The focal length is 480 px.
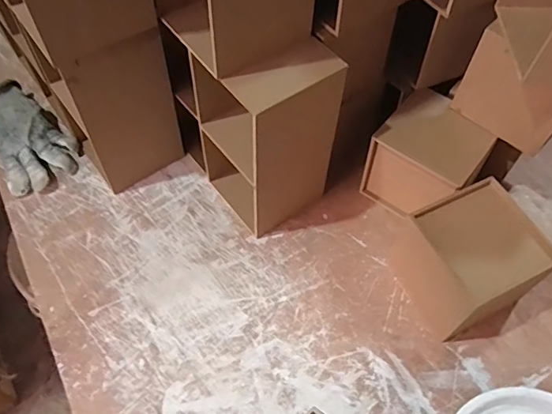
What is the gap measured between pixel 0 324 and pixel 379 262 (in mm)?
1114

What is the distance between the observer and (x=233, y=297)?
0.557m

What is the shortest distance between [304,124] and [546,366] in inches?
14.43

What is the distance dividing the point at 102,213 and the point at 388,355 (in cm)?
39.0

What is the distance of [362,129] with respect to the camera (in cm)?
64.5

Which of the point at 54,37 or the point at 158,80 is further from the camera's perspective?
the point at 158,80

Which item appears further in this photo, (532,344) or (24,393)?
(24,393)

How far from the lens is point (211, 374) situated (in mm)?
510

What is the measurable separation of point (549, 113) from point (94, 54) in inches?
17.74

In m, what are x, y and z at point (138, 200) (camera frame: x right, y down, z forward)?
(-0.179, -0.009, 0.630)

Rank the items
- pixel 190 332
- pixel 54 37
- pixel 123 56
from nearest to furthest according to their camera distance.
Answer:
pixel 54 37
pixel 123 56
pixel 190 332

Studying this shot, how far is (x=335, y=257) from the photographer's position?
1.928 feet

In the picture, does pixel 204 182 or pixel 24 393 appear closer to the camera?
pixel 204 182

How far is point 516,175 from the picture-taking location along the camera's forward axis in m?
0.652

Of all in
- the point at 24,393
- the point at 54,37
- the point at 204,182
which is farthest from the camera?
the point at 24,393

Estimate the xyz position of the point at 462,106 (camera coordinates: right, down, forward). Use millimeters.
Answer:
(214, -116, 558)

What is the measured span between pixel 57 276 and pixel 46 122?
0.232m

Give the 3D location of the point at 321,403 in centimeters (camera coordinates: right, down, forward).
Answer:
(4.7, 20.1, 49.6)

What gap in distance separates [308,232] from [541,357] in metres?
0.291

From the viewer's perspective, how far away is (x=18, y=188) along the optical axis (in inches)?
24.83

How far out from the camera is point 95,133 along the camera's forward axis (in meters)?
0.540

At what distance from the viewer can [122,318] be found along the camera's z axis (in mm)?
542

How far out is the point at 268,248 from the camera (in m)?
0.592
